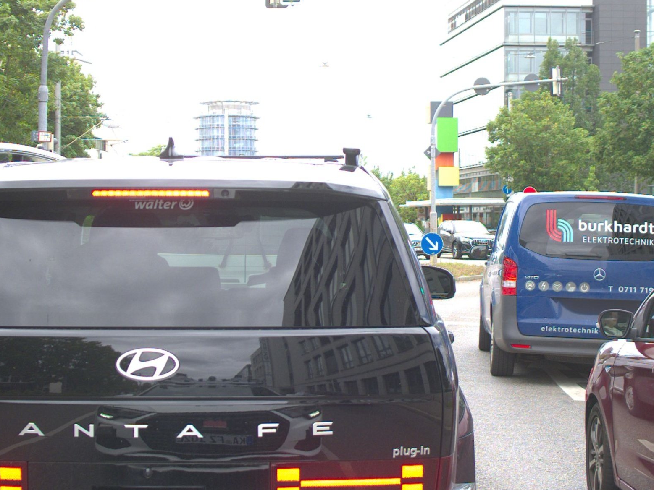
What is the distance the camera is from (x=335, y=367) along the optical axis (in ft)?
12.4

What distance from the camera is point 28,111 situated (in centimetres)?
5904

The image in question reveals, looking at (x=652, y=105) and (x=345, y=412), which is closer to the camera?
(x=345, y=412)

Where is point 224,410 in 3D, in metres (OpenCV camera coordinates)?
(-0.27, 0.43, 3.76)

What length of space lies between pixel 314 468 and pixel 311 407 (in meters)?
0.17

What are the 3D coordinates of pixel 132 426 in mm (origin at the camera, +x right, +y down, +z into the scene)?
(-503, 467, 3710)

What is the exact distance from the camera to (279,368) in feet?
12.4

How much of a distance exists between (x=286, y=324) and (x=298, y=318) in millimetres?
101

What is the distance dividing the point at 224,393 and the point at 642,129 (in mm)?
62804

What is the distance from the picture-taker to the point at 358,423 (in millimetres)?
3777

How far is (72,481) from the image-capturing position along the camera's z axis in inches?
146

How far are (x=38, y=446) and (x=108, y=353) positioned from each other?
0.97 ft

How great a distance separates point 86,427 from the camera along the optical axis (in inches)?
145

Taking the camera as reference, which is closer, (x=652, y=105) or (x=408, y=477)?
(x=408, y=477)

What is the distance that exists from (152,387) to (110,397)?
12 cm

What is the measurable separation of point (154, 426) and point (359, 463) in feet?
1.77

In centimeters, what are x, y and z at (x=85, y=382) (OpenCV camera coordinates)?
(-63, 35, 373)

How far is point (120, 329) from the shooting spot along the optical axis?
12.3 ft

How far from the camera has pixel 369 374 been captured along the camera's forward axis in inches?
149

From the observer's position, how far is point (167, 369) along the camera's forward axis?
12.5 feet
